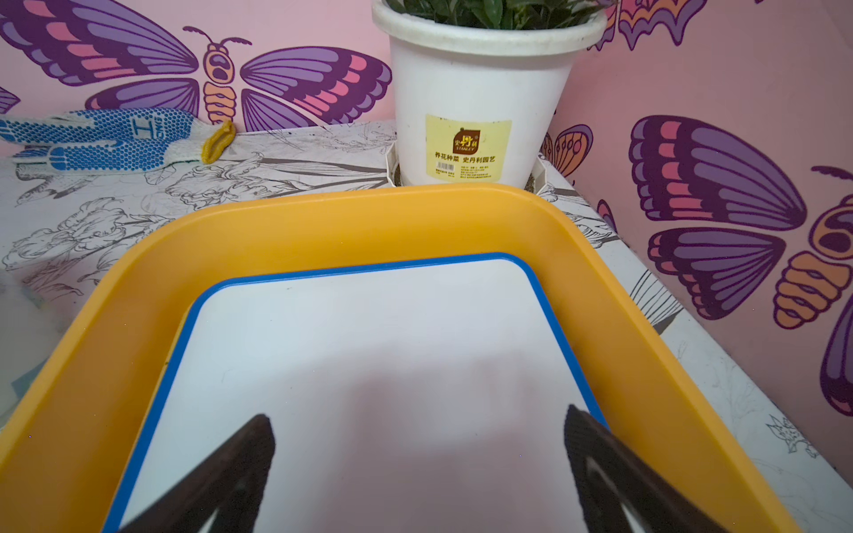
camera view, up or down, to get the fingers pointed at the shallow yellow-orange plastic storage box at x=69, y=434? down
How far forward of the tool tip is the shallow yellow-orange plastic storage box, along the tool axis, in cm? 1.1
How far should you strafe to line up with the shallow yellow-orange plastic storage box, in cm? 13.4 to the left
